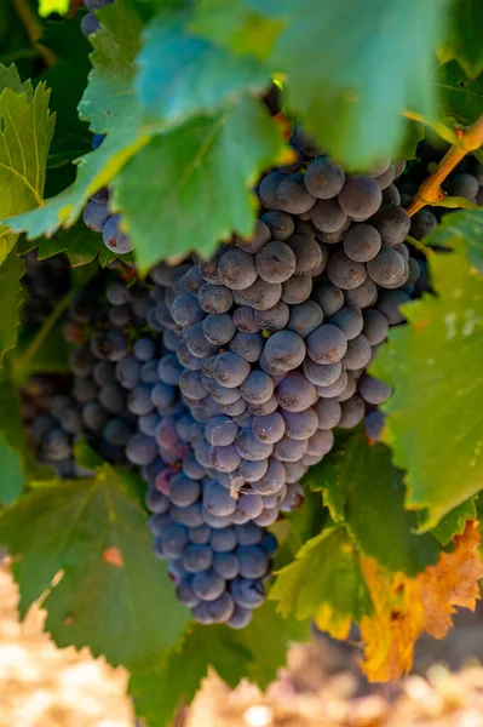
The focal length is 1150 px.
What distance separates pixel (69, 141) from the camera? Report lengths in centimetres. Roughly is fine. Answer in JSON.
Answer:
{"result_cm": 57}
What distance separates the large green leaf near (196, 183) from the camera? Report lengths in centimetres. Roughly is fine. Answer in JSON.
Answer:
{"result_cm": 39}
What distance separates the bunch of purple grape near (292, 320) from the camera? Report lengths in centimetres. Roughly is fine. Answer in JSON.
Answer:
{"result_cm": 49}
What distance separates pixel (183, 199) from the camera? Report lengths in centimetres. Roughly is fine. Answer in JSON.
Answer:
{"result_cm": 39}
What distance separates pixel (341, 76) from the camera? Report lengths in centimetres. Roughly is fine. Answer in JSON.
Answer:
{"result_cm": 33}
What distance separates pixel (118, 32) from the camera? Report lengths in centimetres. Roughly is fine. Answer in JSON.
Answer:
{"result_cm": 45}
